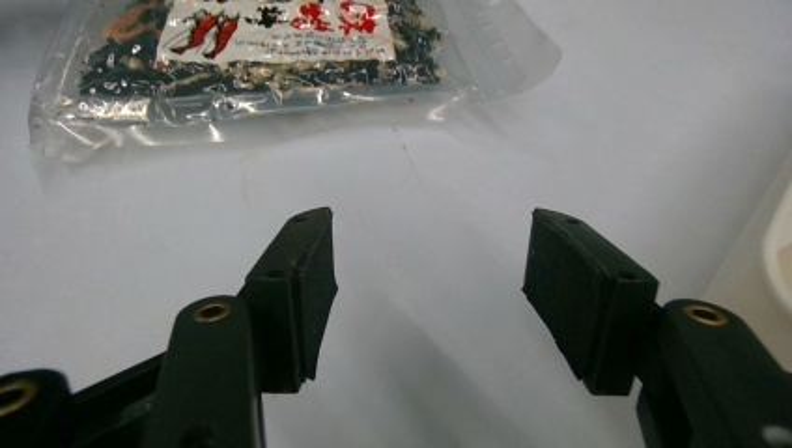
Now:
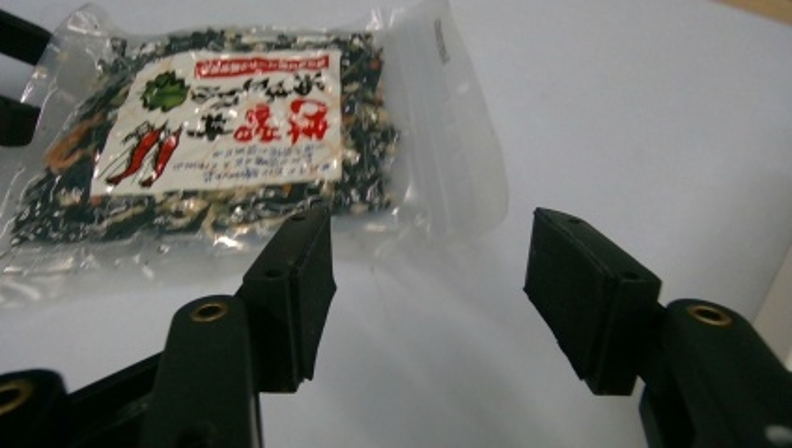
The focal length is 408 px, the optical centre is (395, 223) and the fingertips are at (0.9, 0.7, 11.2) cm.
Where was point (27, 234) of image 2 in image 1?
[95, 86]
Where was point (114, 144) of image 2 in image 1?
[174, 23]
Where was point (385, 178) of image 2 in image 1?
[432, 63]
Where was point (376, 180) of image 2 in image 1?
[425, 63]
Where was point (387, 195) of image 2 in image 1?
[436, 74]
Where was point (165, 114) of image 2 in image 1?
[221, 5]
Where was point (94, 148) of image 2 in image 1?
[155, 24]
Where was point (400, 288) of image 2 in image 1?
[450, 143]
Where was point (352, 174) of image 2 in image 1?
[404, 58]
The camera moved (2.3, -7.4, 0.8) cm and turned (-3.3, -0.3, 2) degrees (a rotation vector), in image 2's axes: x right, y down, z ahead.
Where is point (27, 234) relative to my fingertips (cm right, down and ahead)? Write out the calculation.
Same point in image 1: (95, 86)
Lens distortion: small
Corrected for the turn = (95, 86) rotated by (3.3, 0.3, -2) degrees = (87, 71)
Disparity in y = 71 − 234 = -163 px
Pixels from centre = 71 − 223 = -152 px
Depth = (focal length × move down − pixels from centre × move ahead) / disparity = (408 × (-7.4) − (-152) × 0.8) / (-163) = (-3019.2 − (-121.6)) / (-163) = -2897.6 / (-163) = 17.8 cm
Right of the camera ≈ -16.3 cm
Down from the camera ≈ 0.5 cm
Offset = (right, down, depth) − fingertips = (-16.3, 0.5, 17.8) − (0.9, 0.7, 11.2) = (-17.2, -0.2, 6.6) cm
Is that point where the fingertips would close? no
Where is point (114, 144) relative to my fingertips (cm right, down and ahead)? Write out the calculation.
Same point in image 1: (174, 23)
Lens distortion: small
Corrected for the turn = (174, 23) rotated by (3.3, 0.3, -2) degrees = (163, 2)
Disparity in y = 2 − 144 = -142 px
Pixels from centre = 2 − 223 = -221 px
Depth = (focal length × move down − pixels from centre × move ahead) / disparity = (408 × (-7.4) − (-221) × 0.8) / (-142) = (-3019.2 − (-176.8)) / (-142) = -2842.4 / (-142) = 20.0 cm
Right of the camera = (x − centre x) × depth / focal length = (114 − 395) × 20.0 / 408 = -13.8 cm
Down from the camera = (y − centre y) × depth / focal length = (144 − 223) × 20.0 / 408 = -3.9 cm
Offset = (right, down, depth) − fingertips = (-13.8, -3.9, 20.0) − (0.9, 0.7, 11.2) = (-14.7, -4.6, 8.8) cm
Is that point where the fingertips would close? no
